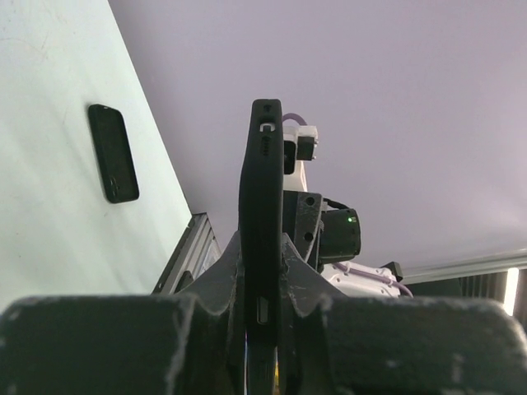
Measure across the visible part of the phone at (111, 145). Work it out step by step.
Physical size ≈ 15.1 cm
Edges: (103, 105), (123, 201)
Size in pixels = √((123 - 103)² + (201 - 105)²) = 98 px
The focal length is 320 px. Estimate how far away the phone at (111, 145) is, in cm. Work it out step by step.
Depth = focal length × physical size / size in pixels = 320 × 15.1 / 98 = 49.3 cm
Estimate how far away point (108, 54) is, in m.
0.55
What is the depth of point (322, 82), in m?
0.70
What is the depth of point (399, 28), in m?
0.64
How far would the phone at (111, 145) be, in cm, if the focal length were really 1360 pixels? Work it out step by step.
Depth = focal length × physical size / size in pixels = 1360 × 15.1 / 98 = 209.6 cm
